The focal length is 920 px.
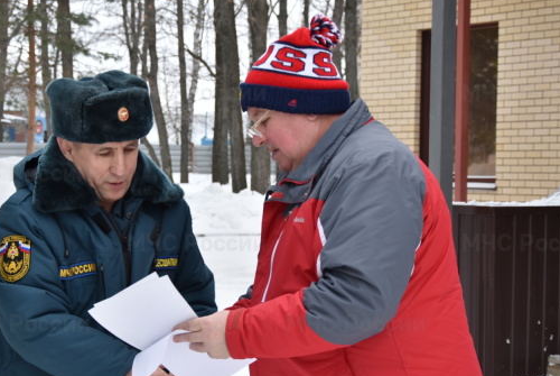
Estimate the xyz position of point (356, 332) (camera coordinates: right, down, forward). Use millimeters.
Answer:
(176, 332, 2124)

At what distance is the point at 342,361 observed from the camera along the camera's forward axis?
2.33 metres

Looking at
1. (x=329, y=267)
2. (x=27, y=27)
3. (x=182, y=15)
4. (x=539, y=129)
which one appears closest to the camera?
(x=329, y=267)

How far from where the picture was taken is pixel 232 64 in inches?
1047

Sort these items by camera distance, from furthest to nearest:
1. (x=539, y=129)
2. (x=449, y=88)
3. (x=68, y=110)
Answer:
(x=539, y=129)
(x=449, y=88)
(x=68, y=110)

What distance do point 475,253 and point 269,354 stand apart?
13.6 ft

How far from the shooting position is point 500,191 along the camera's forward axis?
1194 cm

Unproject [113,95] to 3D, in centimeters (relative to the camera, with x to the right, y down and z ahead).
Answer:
(-47, -26, 257)

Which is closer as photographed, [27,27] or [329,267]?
[329,267]

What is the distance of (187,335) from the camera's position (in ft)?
7.80

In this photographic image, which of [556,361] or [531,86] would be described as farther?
[531,86]

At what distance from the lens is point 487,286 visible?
6.10 m

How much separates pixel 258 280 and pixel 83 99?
2.29 ft

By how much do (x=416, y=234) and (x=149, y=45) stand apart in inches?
1182

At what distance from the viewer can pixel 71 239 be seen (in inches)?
100

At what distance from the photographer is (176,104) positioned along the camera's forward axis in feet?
156

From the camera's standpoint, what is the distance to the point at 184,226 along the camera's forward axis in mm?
2845

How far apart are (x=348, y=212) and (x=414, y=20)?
10664 mm

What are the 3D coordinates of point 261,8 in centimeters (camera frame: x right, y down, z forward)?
(-50, -482, 2490)

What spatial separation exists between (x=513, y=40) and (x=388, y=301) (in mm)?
10294

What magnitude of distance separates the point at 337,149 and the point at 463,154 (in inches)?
311

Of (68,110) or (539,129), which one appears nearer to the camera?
(68,110)

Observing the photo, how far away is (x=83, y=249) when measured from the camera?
2563 mm
